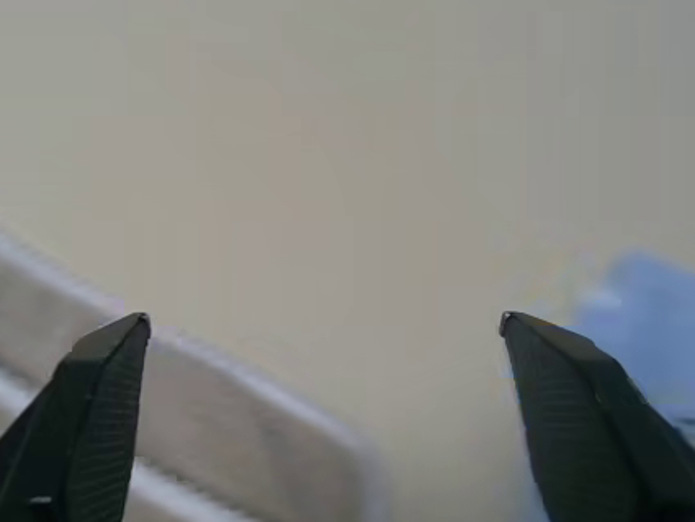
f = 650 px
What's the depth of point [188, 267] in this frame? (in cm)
27 cm
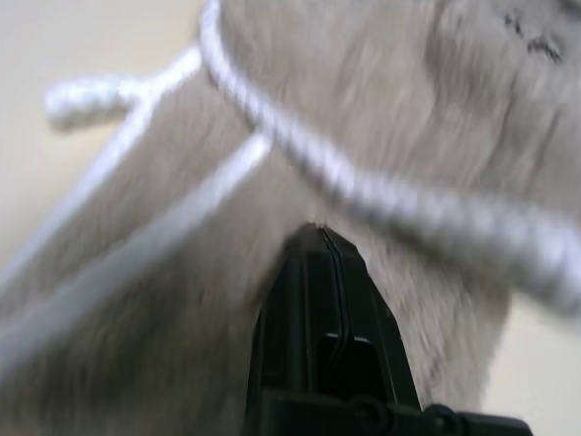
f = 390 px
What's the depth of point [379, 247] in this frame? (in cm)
17 cm
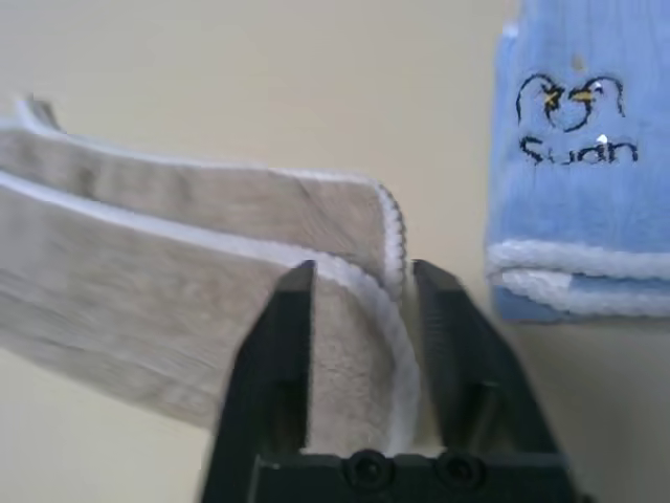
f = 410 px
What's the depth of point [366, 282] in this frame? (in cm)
17 cm
